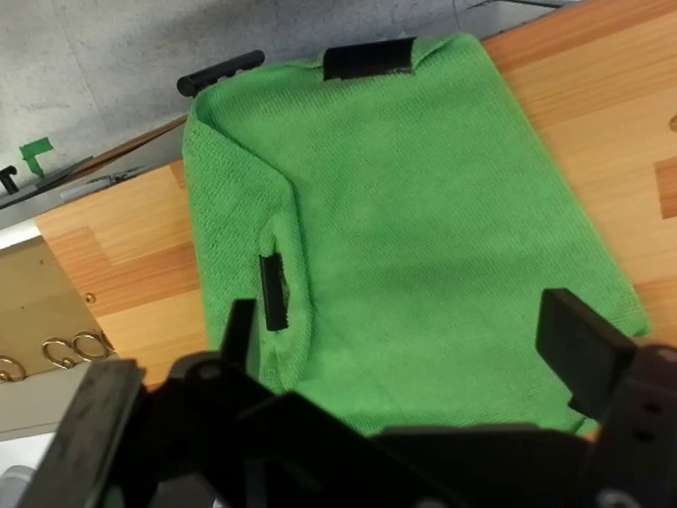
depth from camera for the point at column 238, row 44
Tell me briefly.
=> Depth: 83 cm.
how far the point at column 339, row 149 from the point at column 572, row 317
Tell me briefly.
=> It comes to 15 cm.
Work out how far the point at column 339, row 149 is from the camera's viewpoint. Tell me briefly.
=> 26 cm or so.
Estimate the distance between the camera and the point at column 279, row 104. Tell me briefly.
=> The point at column 279, row 104 sits about 26 cm away.
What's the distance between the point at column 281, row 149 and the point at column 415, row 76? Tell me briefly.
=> Just about 8 cm.
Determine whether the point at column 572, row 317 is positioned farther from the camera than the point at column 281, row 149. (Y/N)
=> N.
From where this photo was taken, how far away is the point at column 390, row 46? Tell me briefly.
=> About 24 cm from the camera.
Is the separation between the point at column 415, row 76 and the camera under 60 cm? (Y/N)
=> Y.
